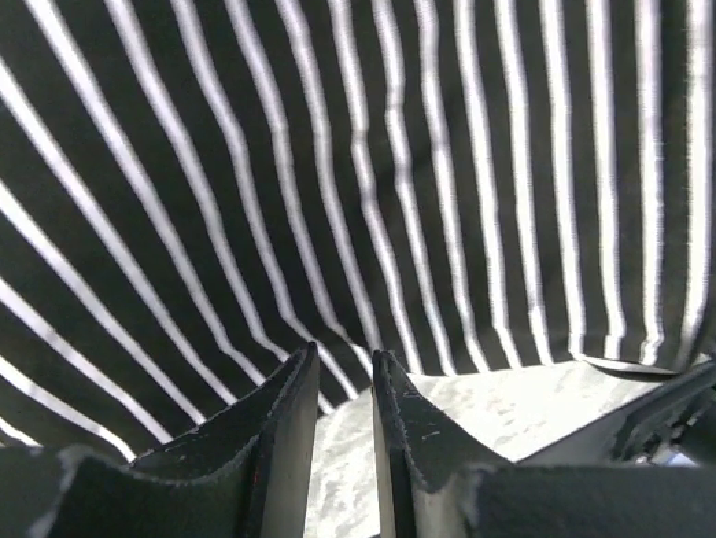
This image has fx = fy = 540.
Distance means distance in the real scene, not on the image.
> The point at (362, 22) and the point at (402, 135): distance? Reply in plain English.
0.027 metres or so.
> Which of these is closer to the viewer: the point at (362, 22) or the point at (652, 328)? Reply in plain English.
The closer one is the point at (362, 22).
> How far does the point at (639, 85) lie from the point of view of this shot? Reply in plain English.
About 0.134 metres from the camera.
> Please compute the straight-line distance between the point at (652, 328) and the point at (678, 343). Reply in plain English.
0.008 metres or so.
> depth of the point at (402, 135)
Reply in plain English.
The point at (402, 135) sits about 0.134 metres away.
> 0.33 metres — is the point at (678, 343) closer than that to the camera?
yes
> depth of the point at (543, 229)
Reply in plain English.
Depth: 0.154 metres.
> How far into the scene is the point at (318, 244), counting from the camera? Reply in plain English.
I'd estimate 0.143 metres.
